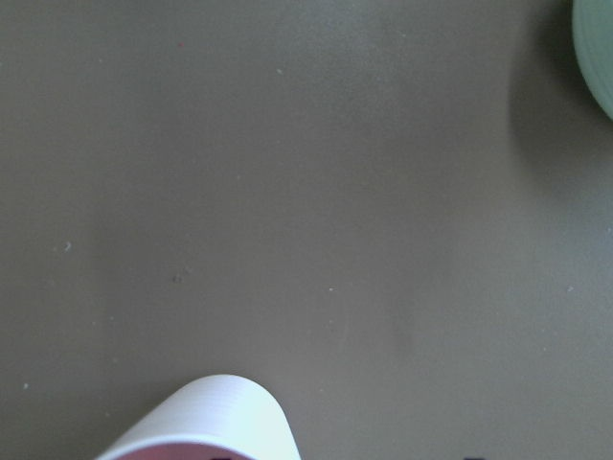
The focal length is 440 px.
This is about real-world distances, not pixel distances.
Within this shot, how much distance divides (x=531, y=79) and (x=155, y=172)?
177mm

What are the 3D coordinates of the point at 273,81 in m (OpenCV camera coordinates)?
(-0.015, -0.066, 0.198)

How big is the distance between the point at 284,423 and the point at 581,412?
0.454 feet

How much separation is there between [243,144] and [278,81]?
3.2 centimetres

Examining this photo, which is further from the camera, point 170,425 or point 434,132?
point 434,132

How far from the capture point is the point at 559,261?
0.205m

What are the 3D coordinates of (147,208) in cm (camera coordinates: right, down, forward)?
(-7.0, -0.9, 19.4)

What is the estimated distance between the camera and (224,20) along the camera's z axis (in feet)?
0.648

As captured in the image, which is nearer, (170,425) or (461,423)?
(170,425)

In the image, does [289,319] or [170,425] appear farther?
[289,319]

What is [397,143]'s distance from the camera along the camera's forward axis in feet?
0.661

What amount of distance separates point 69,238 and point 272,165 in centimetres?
9.3

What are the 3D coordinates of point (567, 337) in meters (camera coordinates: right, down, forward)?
(0.120, 0.051, 0.205)

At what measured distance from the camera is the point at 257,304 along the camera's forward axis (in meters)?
0.196

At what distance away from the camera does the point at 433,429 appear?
0.656 ft

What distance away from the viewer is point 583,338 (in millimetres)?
205

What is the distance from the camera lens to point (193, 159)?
0.196m

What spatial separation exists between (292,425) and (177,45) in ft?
0.578

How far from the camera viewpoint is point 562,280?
20.5cm

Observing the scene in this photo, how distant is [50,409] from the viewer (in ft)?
0.623

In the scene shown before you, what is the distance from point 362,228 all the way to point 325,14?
3.86 inches
